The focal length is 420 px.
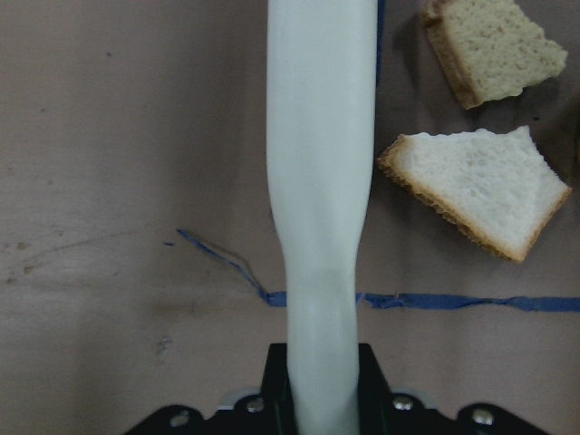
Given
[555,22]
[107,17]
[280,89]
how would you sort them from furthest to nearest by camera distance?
[555,22], [107,17], [280,89]

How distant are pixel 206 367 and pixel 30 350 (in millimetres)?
104

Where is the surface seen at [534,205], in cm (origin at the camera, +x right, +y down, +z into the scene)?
(14.6, -0.8, 25.4)

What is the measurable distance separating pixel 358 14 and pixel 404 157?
11.6 cm

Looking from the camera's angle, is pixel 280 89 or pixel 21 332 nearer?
pixel 280 89

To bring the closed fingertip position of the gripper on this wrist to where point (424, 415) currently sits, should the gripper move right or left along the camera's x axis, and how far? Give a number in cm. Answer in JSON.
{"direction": "right", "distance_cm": 2.2}

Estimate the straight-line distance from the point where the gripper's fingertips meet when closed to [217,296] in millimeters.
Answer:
114

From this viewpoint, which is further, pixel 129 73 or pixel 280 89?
pixel 129 73

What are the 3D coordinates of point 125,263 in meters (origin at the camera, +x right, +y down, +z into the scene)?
(-0.099, 0.026, 0.251)

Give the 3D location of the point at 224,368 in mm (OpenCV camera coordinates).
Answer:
(-42, 93, 262)

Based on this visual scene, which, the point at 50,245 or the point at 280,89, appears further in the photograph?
the point at 50,245

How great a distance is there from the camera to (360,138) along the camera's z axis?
0.147 meters

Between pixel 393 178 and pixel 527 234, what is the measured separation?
8.8 cm

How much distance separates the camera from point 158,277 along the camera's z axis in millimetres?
253

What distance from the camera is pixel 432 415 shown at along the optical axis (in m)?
0.110

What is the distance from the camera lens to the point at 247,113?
249 millimetres

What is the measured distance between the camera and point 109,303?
252mm

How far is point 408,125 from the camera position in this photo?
10.20 inches

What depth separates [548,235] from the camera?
27.4 centimetres

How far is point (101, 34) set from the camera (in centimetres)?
23.7

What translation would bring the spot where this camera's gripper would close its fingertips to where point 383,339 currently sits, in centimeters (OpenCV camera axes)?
(4.6, 2.0, 11.0)

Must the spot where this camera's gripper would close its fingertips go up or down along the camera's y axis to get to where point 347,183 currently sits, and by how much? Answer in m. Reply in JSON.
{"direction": "up", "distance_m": 0.070}

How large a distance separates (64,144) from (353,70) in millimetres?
180

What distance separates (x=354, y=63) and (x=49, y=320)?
0.227m

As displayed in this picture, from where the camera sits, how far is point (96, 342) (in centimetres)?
25.3

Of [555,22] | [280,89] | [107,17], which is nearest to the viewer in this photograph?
[280,89]

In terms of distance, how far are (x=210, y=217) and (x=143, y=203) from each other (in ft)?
0.131
